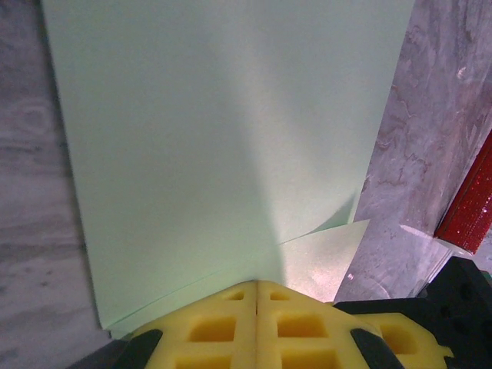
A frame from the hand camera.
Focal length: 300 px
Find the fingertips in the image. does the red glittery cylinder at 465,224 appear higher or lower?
higher
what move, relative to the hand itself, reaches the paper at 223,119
0.7 cm to the left, 5.7 cm up and 0.7 cm back
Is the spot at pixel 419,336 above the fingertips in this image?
no
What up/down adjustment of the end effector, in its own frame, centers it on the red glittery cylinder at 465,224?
9.7 cm down
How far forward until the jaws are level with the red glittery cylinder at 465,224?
19.2 cm
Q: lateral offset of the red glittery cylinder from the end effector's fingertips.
21.7 cm to the right
